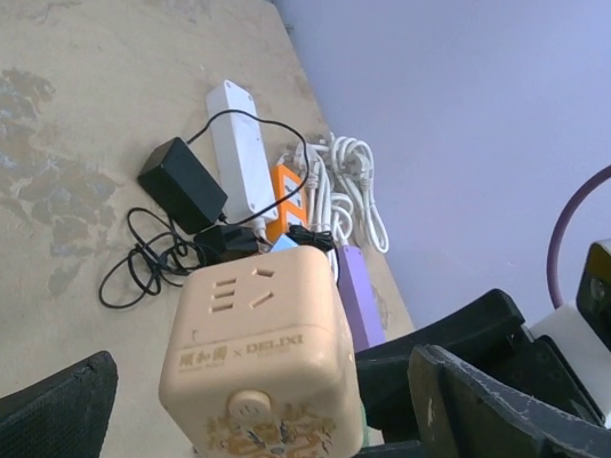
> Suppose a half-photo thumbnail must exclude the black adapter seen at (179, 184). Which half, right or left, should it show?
right
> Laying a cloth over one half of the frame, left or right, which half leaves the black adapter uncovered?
right
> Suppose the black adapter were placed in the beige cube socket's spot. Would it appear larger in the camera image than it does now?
yes
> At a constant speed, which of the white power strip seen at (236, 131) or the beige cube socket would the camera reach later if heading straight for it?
the white power strip
